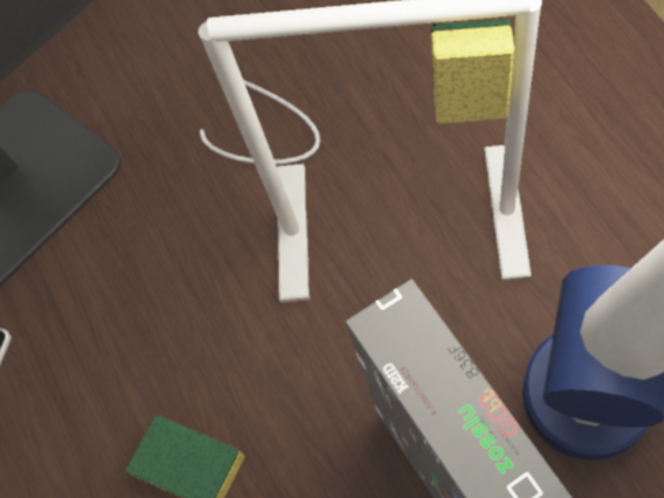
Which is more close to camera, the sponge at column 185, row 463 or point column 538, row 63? sponge at column 185, row 463
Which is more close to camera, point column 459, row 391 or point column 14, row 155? point column 459, row 391
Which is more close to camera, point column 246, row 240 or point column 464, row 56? point column 464, row 56
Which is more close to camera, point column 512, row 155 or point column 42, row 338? point column 512, row 155
